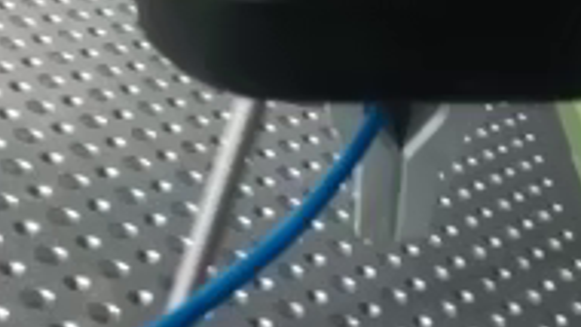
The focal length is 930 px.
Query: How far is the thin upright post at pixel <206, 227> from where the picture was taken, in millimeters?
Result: About 239 mm.
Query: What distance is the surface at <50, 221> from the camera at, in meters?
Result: Looks like 0.313 m.
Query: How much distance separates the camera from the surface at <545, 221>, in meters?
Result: 0.415 m, roughly.
